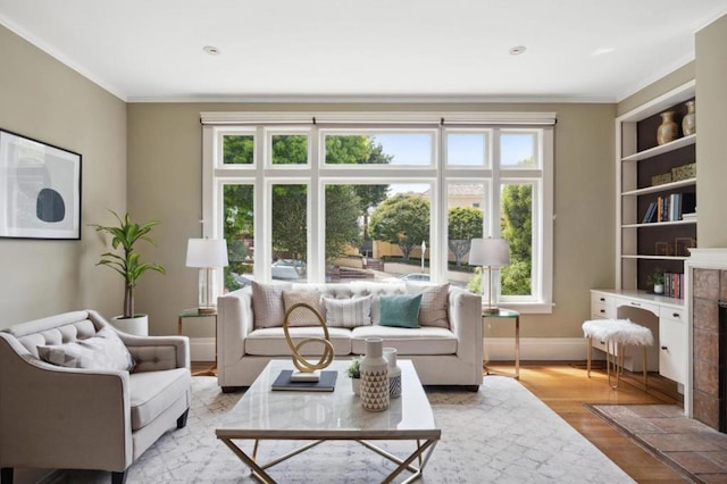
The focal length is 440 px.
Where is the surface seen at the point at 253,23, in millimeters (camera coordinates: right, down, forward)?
(-769, -1535, 3064)

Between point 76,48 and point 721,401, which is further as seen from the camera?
point 76,48

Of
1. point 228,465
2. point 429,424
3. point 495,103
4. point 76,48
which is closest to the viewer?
point 429,424

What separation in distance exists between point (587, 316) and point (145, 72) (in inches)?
196

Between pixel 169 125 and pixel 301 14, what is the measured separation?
2.34 meters

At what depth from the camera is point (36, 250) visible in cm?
328

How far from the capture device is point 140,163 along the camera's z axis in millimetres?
4598

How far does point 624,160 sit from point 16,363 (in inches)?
204

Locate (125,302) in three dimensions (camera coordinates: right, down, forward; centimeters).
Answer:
(-215, 55, 394)

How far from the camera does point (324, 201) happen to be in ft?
15.4

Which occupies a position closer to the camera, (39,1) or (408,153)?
(39,1)

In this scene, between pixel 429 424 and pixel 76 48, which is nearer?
pixel 429 424

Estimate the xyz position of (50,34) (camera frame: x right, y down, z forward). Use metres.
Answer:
(-2.30, -1.53, 3.21)

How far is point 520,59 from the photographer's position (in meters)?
3.66

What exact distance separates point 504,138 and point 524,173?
0.44 meters

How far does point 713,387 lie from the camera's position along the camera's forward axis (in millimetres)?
2900

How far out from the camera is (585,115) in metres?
4.63

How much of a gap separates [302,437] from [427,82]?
343 cm

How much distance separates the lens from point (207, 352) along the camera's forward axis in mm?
4582

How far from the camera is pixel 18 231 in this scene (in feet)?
10.1

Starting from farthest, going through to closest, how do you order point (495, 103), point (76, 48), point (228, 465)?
point (495, 103), point (76, 48), point (228, 465)

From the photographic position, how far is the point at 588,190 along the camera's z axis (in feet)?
15.2

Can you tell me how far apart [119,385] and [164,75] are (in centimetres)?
301
